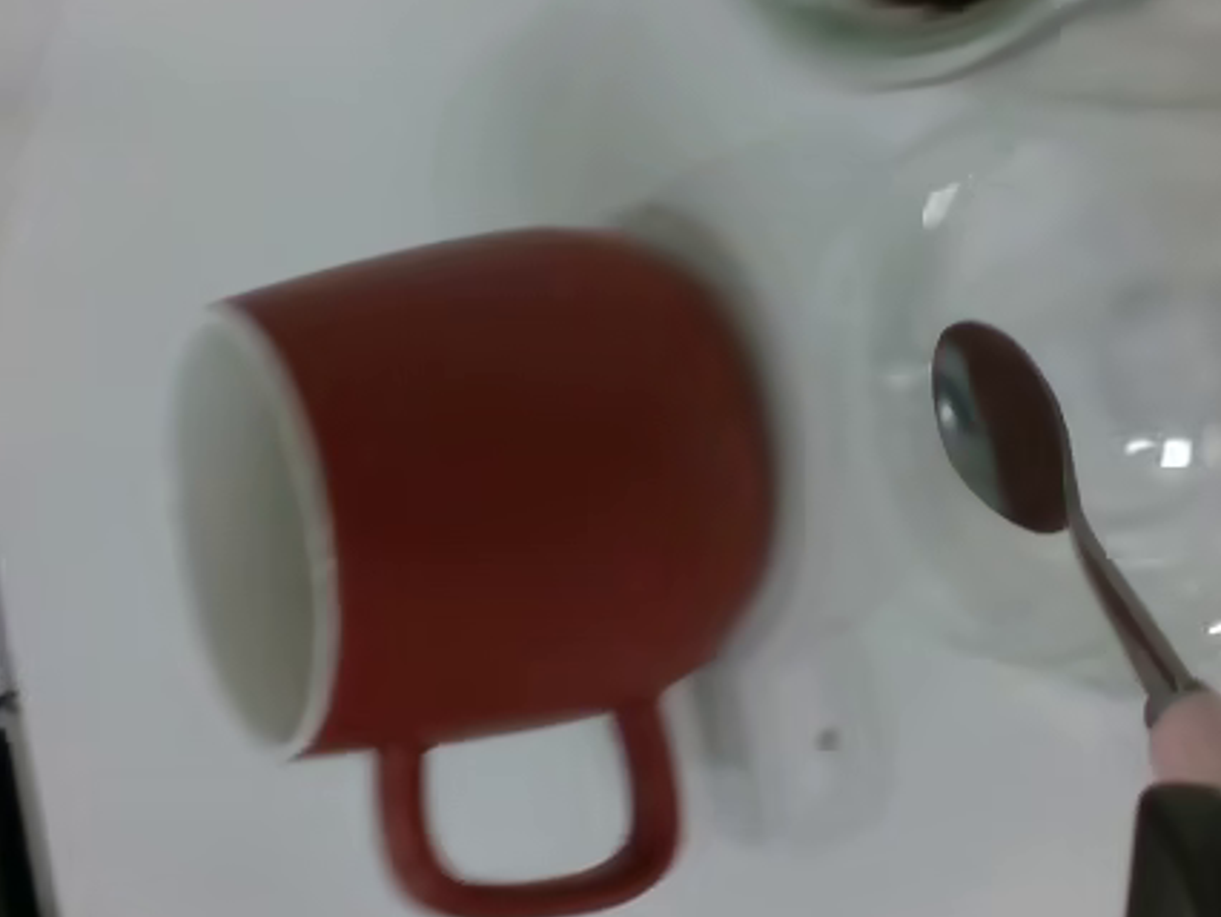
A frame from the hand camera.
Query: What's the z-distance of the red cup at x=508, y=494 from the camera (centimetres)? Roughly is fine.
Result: About 28 centimetres.
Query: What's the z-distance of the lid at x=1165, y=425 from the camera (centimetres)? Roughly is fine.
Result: About 24 centimetres.
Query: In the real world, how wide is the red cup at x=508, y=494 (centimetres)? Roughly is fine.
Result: 11 centimetres wide.
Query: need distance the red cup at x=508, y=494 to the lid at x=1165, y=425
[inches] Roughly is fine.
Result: My estimate is 4 inches.
